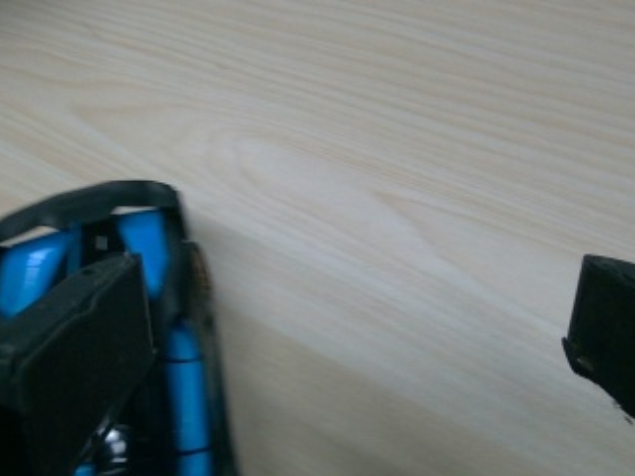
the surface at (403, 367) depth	141 mm
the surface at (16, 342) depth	56 mm
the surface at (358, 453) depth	130 mm
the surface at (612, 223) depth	163 mm
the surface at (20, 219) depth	137 mm
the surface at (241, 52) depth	230 mm
